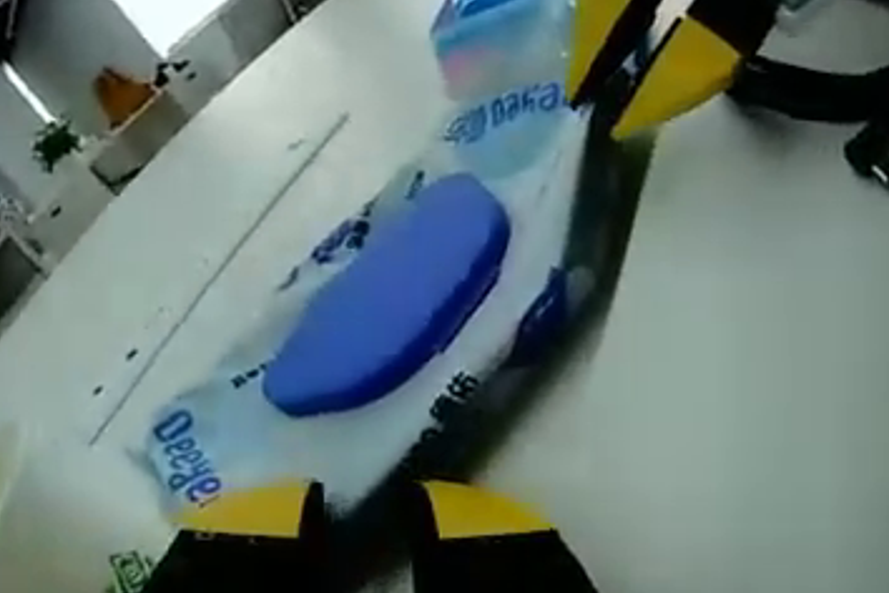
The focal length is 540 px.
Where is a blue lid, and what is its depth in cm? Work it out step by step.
Pixel: (385, 315)
Edge pixels: (291, 414), (496, 200)
Size in pixels = sqrt((496 - 291)**2 + (414 - 200)**2) = 296 px
Real size ~ 9.5 cm
Distance from the camera = focal length * real size / size in pixels = 540 * 9.5 / 296 = 17.3 cm
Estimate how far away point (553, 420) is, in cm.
12.7
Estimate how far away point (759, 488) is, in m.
0.08
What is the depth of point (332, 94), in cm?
46.6
